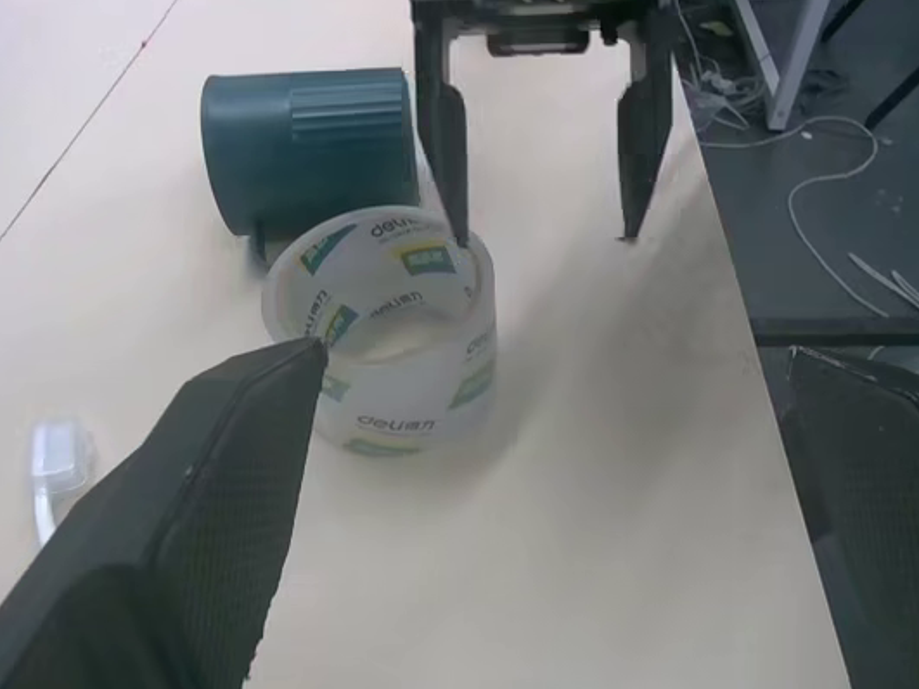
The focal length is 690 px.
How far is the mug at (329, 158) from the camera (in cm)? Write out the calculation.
True size: about 9.1 cm
Edge pixels: (208, 171), (411, 150)
Size in the image = sqrt((411 - 208)^2 + (171 - 150)^2) = 204 px
Distance = focal length * true size / size in the image = 690 * 9.1 / 204 = 30.8 cm
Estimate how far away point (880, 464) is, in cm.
7.8
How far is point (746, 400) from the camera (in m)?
0.295
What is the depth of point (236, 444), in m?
0.069
